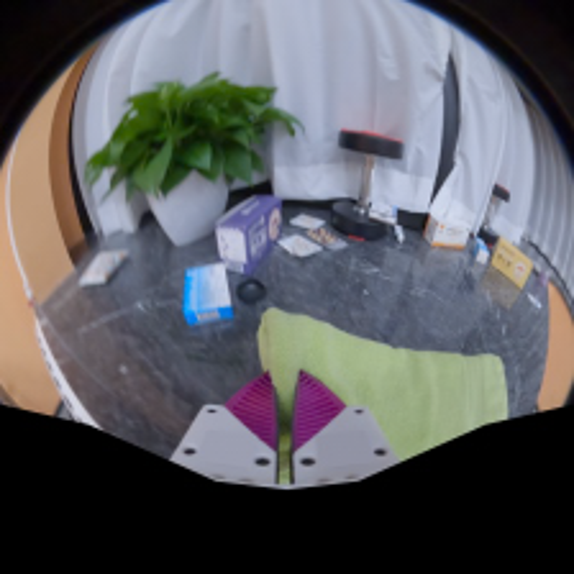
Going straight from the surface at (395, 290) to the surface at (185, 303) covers 36.4 centimeters.
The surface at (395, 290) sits 38.6 centimeters from the camera.
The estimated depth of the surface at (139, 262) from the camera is 44.0 centimeters.
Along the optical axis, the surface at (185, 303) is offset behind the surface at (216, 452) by 24.9 centimeters.
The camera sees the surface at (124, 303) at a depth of 33.9 centimeters.
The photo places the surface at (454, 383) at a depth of 21.5 centimeters.
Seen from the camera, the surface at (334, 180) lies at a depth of 58.9 centimeters.
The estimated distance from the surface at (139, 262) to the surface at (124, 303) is 14.0 centimeters.
